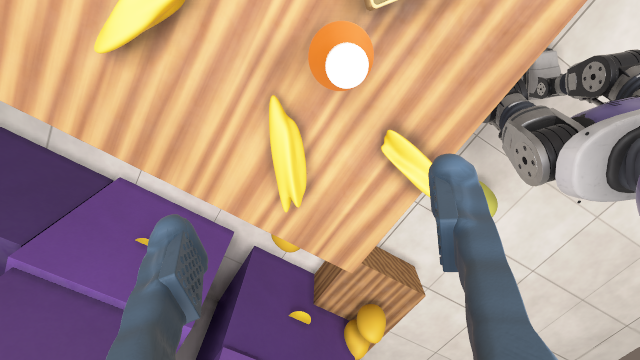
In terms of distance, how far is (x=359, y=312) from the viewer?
1.50 m

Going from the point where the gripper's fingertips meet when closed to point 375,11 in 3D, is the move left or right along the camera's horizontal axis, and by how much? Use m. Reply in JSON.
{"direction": "right", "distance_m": 0.085}

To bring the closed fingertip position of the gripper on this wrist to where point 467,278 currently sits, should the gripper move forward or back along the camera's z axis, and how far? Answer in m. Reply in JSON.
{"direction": "back", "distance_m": 0.060}

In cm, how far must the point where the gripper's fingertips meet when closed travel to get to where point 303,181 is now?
41.6

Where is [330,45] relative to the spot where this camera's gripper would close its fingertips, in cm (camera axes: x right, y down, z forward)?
(1.4, -13.7, 14.7)

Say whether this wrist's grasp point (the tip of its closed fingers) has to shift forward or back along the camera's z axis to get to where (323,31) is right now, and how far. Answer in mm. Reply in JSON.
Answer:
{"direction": "forward", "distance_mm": 170}

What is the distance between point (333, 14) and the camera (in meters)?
0.46

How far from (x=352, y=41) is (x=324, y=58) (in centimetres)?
2.9

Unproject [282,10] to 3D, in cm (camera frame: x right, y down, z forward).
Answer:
(-5.5, -25.0, 45.3)

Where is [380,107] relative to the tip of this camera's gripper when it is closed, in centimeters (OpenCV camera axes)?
(10.5, -13.5, 37.8)

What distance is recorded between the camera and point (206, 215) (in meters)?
1.61

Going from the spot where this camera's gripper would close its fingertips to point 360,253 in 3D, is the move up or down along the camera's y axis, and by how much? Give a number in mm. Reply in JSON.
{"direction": "down", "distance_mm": 140}

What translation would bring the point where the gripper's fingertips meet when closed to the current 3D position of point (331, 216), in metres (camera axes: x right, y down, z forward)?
(0.027, 0.058, 0.472)

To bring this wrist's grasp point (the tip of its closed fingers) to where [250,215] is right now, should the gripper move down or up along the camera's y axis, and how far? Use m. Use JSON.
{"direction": "down", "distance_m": 0.056}

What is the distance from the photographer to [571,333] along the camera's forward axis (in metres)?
1.97

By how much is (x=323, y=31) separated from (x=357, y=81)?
0.10 metres

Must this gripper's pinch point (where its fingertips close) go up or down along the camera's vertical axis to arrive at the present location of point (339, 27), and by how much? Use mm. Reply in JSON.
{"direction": "up", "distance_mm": 162}

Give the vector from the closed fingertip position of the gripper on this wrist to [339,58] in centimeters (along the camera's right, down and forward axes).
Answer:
(1.9, -10.8, 10.4)

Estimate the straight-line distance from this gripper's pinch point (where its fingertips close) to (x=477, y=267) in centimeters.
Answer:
7.3
